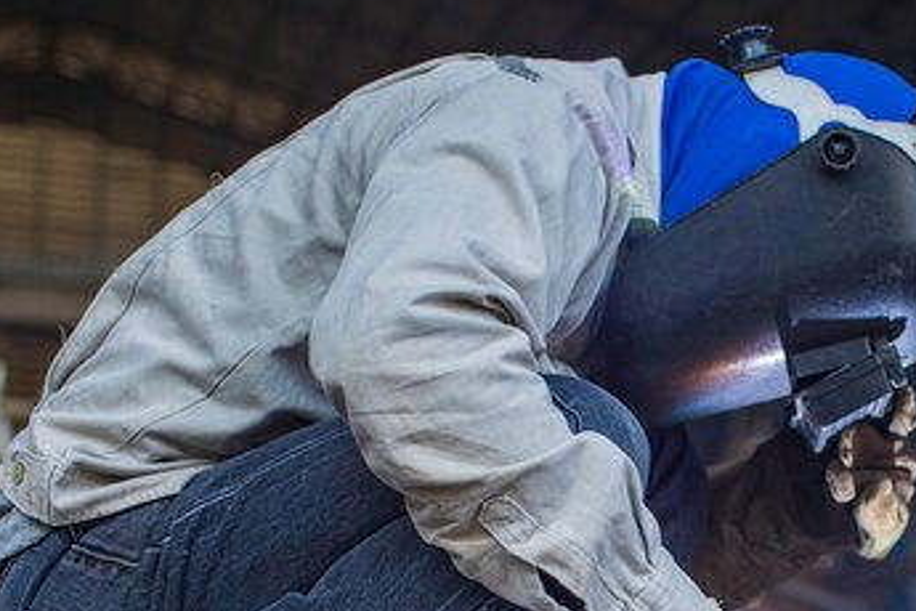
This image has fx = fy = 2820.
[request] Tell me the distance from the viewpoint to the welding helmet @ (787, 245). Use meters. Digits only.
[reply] 2.372
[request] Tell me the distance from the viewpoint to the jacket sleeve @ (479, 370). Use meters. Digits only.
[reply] 2.107
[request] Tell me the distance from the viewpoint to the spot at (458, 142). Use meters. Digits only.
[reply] 2.189
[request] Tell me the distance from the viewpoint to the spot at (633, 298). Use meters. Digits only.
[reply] 2.402
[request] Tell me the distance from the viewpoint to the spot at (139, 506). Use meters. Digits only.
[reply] 2.307
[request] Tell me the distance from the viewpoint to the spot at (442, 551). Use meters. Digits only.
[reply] 2.220
